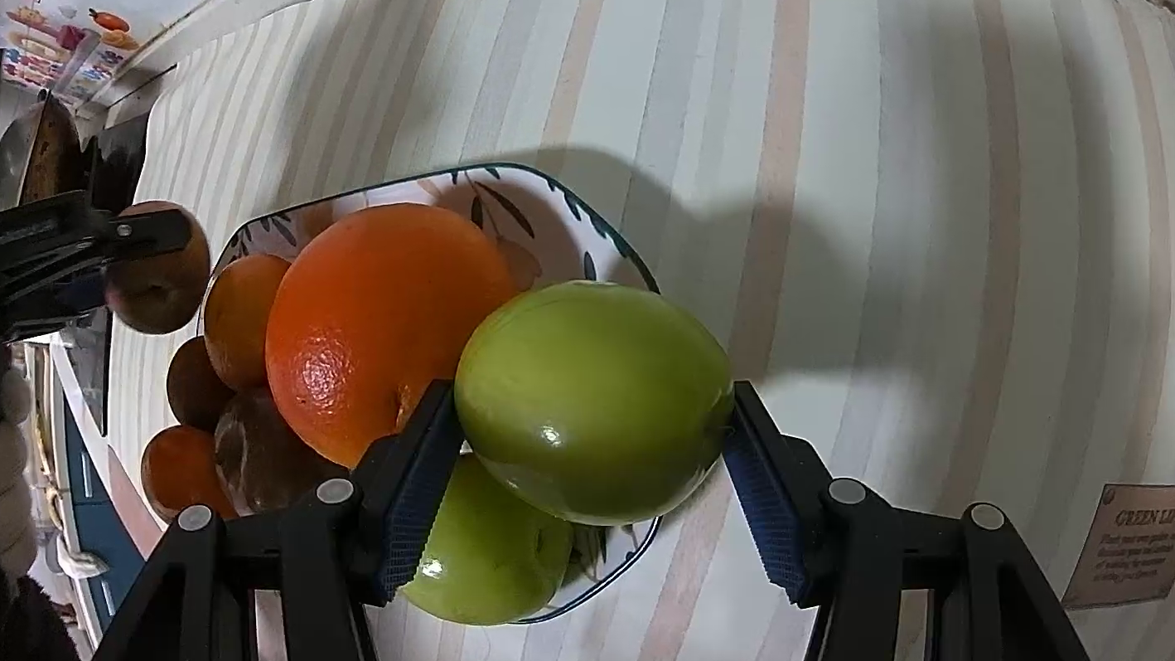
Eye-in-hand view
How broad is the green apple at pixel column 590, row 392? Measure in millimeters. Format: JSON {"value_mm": 55}
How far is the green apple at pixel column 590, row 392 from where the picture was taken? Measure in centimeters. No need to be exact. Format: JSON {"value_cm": 9}
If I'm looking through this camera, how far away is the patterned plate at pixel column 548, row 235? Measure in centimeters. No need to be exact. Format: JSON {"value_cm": 16}
